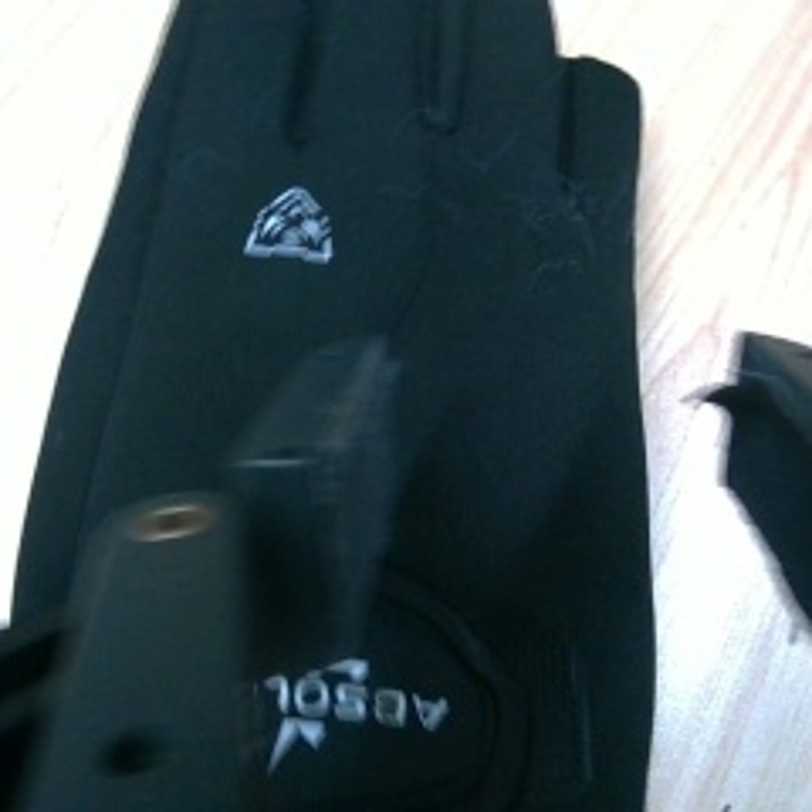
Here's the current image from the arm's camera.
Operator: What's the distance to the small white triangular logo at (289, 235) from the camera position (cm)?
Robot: Its depth is about 15.4 centimetres.
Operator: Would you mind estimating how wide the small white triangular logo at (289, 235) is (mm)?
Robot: Looks like 15 millimetres.
